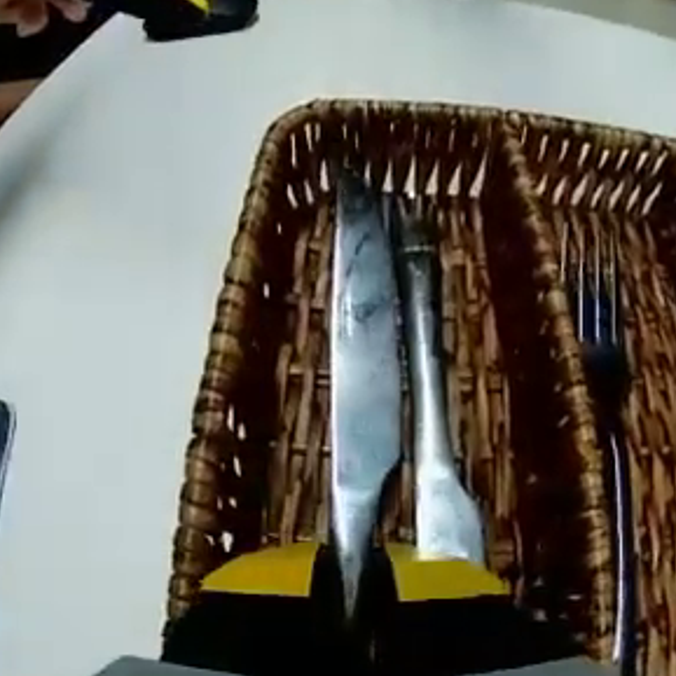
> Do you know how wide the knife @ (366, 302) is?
approx. 20 millimetres
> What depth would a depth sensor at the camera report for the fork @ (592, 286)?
approx. 173 millimetres
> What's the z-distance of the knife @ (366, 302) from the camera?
approx. 154 millimetres
